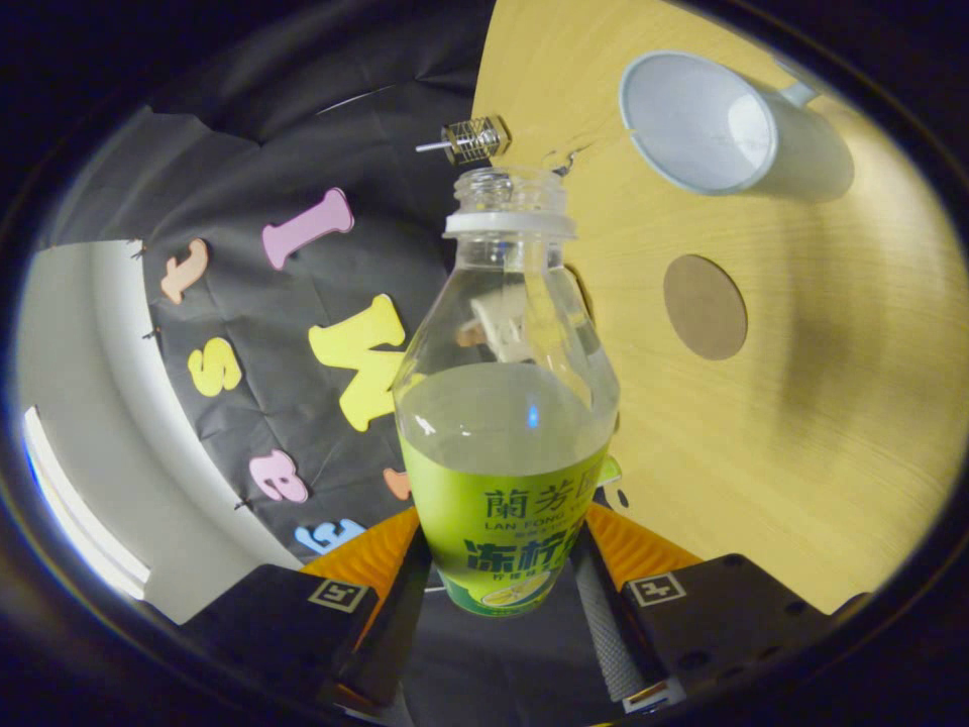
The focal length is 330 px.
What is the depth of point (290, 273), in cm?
70.6
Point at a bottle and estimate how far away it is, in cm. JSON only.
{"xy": [504, 382], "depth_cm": 7.2}
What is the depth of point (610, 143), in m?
0.255
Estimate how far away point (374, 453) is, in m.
0.866
